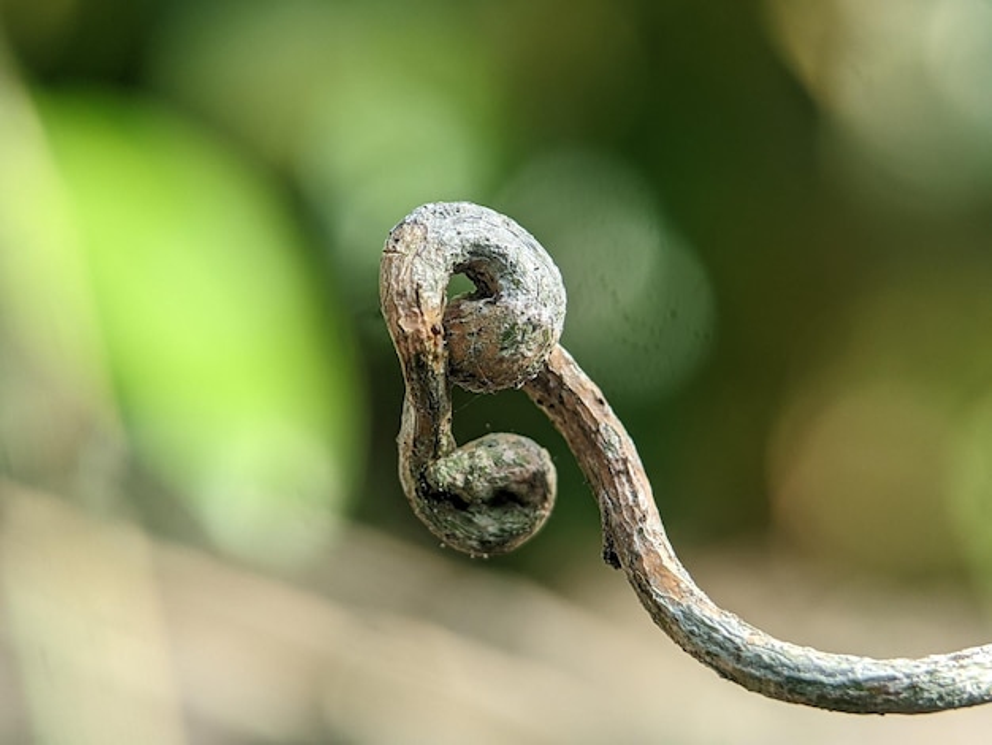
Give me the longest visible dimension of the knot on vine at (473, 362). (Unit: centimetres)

3.0 centimeters

